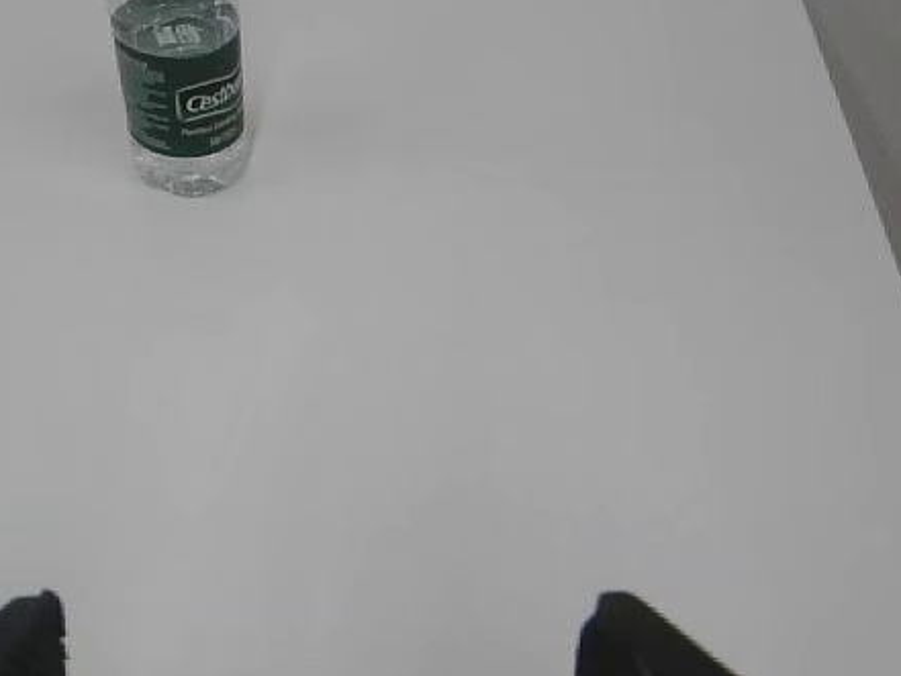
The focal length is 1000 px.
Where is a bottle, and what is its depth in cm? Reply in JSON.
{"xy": [172, 11], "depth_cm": 46.6}
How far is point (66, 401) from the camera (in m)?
0.439
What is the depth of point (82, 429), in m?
0.429
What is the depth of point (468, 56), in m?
0.624
